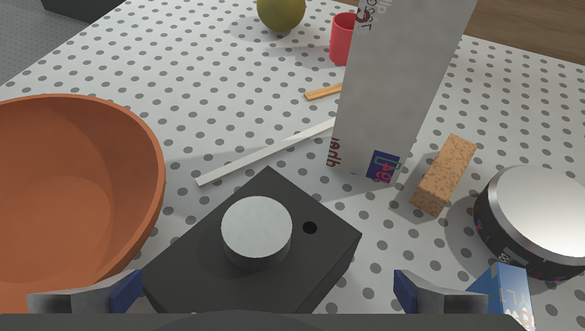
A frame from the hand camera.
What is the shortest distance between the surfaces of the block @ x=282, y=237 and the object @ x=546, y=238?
105 mm
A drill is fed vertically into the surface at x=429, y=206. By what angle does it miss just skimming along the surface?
0 deg
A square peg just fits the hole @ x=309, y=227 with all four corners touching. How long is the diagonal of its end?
9 mm
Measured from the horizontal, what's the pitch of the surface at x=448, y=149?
0 deg
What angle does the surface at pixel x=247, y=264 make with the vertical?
0 deg
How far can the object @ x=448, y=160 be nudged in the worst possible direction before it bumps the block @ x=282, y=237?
79 mm
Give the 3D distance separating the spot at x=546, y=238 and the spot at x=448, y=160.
87 mm
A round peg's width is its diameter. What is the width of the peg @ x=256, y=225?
39 mm
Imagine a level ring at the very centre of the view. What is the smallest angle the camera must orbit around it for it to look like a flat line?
50 deg
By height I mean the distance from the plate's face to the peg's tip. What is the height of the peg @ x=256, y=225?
17 mm
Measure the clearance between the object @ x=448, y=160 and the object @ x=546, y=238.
19 mm
